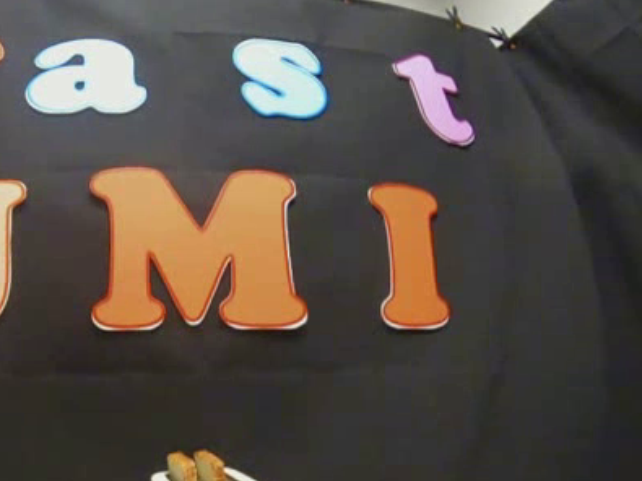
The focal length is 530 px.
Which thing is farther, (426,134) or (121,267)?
(426,134)

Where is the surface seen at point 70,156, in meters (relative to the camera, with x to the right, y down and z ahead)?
(-0.400, -0.175, 0.822)

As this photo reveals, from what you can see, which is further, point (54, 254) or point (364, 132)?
point (364, 132)

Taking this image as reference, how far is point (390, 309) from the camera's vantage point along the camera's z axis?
945 mm

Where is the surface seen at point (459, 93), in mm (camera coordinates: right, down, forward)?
(392, -430, 1283)

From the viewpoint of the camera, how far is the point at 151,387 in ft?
2.38

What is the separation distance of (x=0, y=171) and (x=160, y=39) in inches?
18.47

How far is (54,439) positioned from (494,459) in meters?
0.83

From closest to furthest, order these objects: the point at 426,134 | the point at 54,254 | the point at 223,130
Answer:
the point at 54,254
the point at 223,130
the point at 426,134

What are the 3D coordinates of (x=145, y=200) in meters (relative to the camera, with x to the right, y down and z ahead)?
(-0.276, -0.077, 0.829)

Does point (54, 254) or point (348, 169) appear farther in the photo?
point (348, 169)

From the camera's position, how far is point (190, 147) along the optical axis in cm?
90.8

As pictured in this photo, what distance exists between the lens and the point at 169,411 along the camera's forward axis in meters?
0.72

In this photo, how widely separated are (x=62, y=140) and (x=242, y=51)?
45.0 cm

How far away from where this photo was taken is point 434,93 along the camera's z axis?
1.24m

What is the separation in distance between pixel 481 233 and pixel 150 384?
765mm

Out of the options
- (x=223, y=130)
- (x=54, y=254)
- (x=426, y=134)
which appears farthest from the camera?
(x=426, y=134)

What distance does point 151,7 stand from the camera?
1.05 metres

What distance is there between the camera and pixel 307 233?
0.93m

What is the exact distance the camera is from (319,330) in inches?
34.24

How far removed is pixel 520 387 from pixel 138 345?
0.78 metres

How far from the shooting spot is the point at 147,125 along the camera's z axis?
89.7 cm

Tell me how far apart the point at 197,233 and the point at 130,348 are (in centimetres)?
23.8
